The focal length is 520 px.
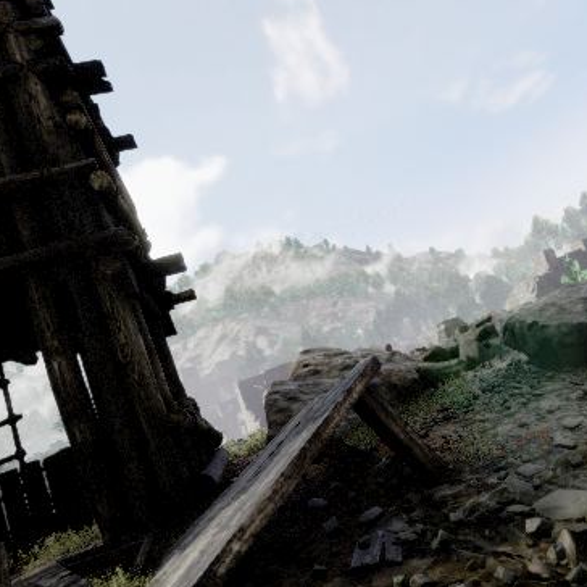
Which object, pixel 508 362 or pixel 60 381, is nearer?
pixel 60 381

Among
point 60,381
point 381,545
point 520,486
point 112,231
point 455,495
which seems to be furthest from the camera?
point 112,231

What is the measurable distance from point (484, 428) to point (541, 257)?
41004mm

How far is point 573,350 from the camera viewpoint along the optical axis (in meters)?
5.18

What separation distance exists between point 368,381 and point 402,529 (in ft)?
2.90

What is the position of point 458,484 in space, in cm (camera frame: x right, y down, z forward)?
(103, 118, 310)

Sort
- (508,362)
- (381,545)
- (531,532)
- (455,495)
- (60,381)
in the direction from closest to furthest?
1. (531,532)
2. (381,545)
3. (455,495)
4. (60,381)
5. (508,362)

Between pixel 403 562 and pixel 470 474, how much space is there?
1.00 metres

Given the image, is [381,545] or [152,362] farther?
[152,362]

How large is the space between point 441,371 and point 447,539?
6.19m

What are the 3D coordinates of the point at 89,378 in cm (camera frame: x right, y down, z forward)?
(-197, 84, 538)

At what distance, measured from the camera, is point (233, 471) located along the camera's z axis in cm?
737

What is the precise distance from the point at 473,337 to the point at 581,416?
254 inches

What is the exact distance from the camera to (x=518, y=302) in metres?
44.1

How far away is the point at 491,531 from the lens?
8.01ft

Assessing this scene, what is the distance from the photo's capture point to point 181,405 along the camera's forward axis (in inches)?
255

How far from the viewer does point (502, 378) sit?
20.3 feet

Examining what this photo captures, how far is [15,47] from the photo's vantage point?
6141mm

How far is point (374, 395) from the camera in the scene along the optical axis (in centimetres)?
331

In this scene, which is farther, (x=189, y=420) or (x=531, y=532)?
(x=189, y=420)

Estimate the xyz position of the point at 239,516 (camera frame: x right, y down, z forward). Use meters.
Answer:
(-0.25, 1.10, 2.60)

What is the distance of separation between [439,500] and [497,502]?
313mm

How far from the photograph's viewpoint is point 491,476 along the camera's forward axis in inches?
120
